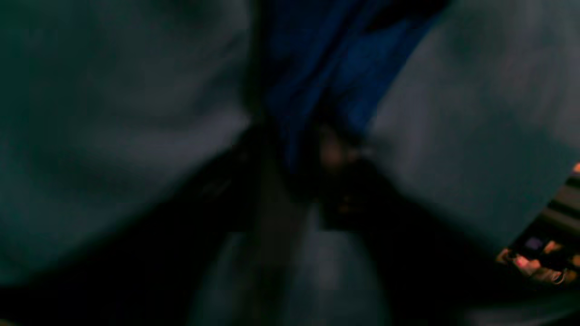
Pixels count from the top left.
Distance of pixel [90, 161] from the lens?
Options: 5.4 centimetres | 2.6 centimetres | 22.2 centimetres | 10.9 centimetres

10.9 centimetres

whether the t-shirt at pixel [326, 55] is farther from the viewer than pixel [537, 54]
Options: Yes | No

No

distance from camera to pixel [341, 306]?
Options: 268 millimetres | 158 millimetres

158 millimetres

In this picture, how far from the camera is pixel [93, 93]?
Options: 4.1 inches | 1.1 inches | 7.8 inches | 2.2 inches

4.1 inches

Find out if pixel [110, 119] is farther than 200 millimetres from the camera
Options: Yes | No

No

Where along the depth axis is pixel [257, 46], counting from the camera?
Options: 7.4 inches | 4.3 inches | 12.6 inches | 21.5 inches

4.3 inches

